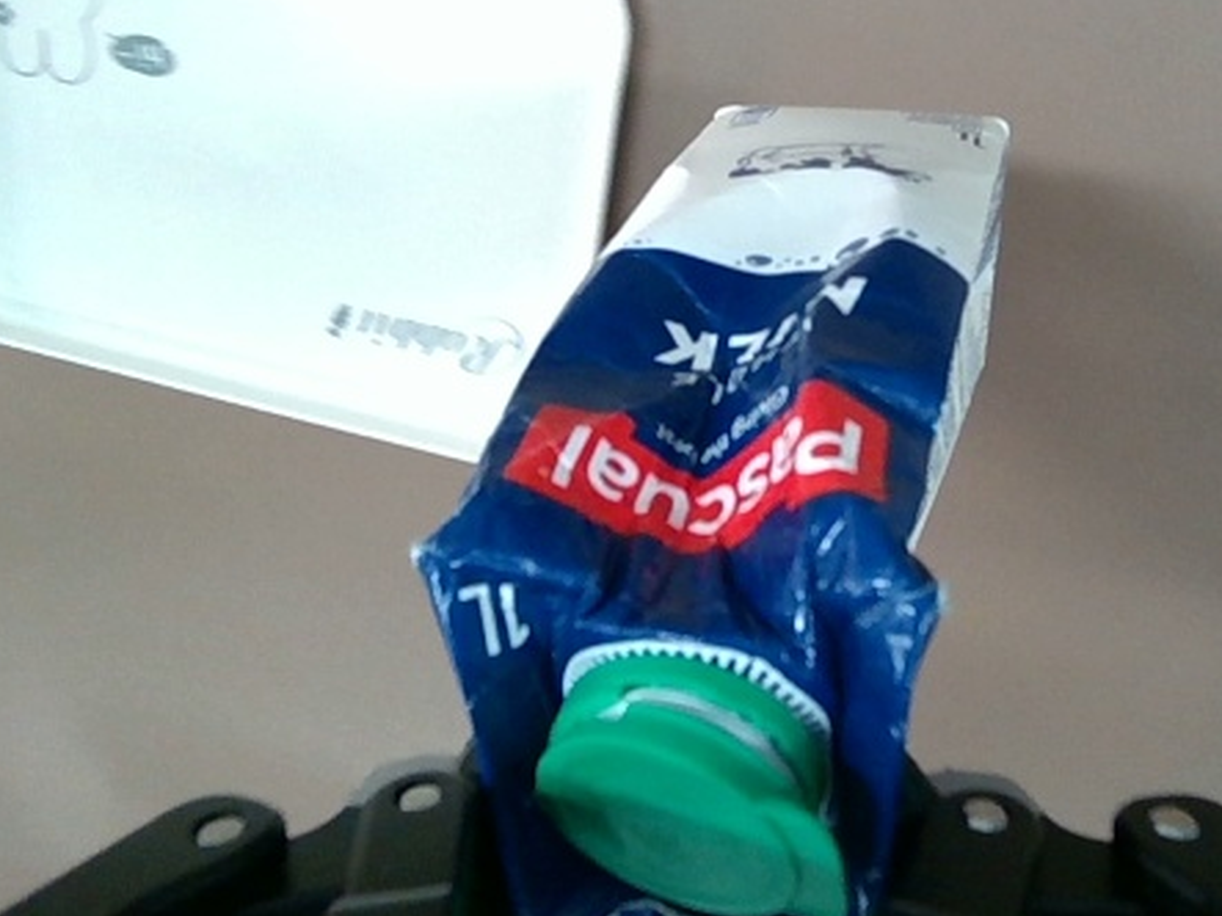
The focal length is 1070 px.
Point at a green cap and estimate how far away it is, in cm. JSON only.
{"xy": [685, 779], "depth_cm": 10.5}
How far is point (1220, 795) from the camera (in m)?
0.46
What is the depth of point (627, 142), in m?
0.41
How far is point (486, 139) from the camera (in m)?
0.41
